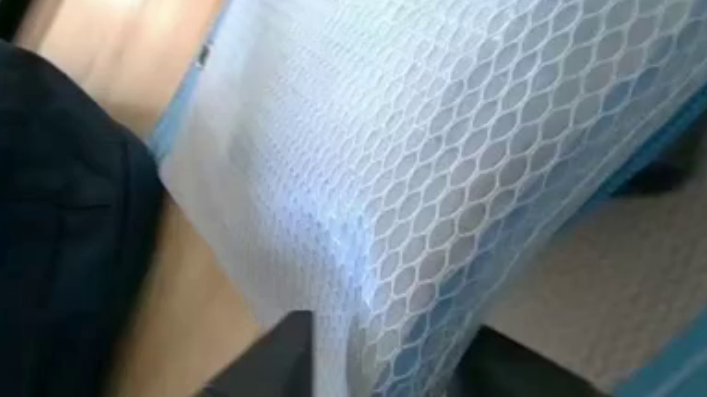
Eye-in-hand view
- Guess how far point (x=89, y=229) is from the lens.
- 9.7 inches
- Depth check: which is nearer the camera, point (x=203, y=122) or point (x=593, y=381)?
- Point (x=593, y=381)
- Give me the range from the camera to point (x=72, y=314).
- 9.5 inches
- In this picture, how far from the camera is point (x=530, y=12)?
- 4.1 inches
- How far does point (x=434, y=211) lie from the point of view of this shot?
- 3.9 inches
- Range to point (x=484, y=41)?
- 4.3 inches
